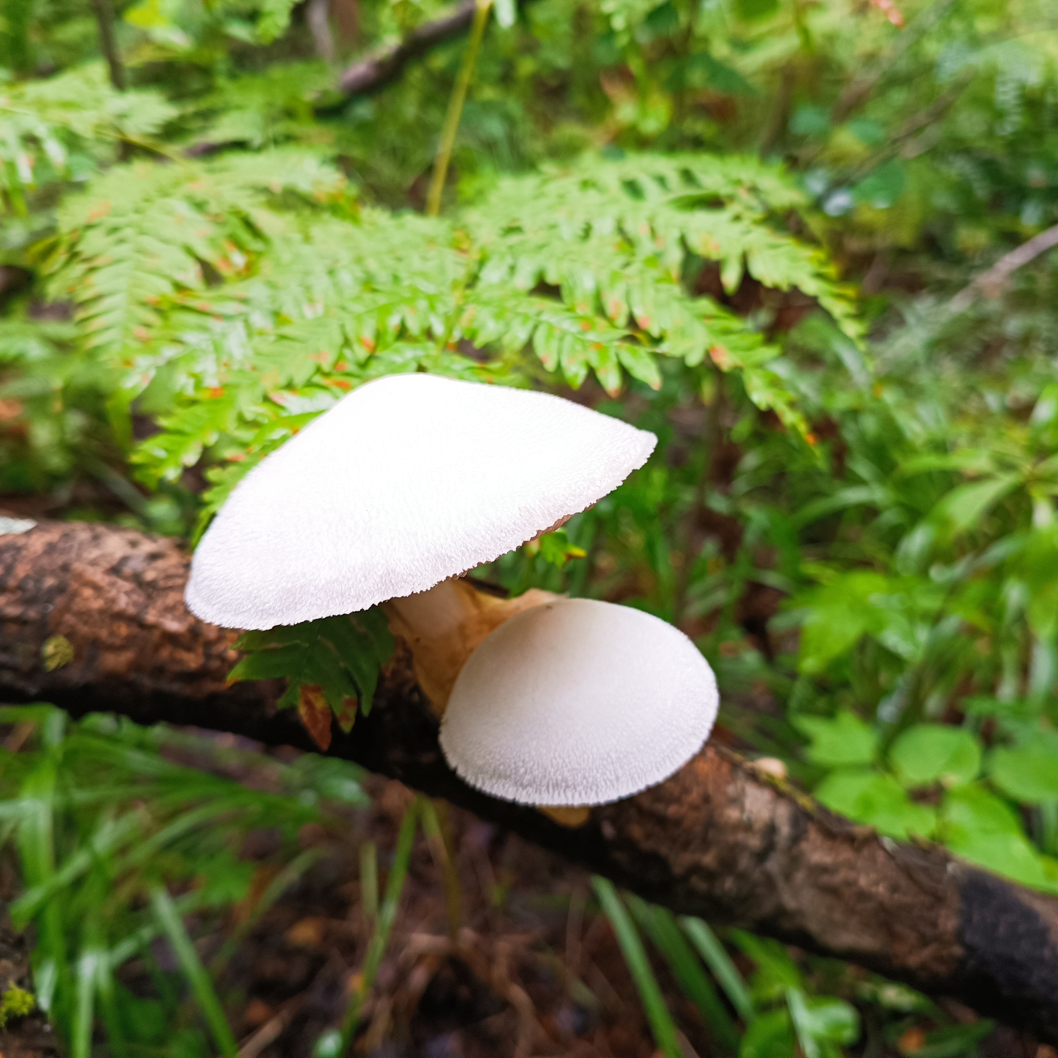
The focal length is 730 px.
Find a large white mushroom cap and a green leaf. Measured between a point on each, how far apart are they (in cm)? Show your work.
Large white mushroom cap: at (401, 497), depth ~ 12.4 cm
Green leaf: at (321, 656), depth ~ 13.9 cm
Offset across the image ~ 3.4 cm
Depth offset = 13.9 - 12.4 = 1.5 cm
Total distance = sqrt(offset across the image**2 + depth offset**2) = sqrt(3.4**2 + 1.5**2) = 3.7 cm
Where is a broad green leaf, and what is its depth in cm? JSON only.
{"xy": [875, 802], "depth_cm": 25.0}
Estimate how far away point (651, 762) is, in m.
0.147
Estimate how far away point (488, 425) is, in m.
0.133
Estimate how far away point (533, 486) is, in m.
0.122
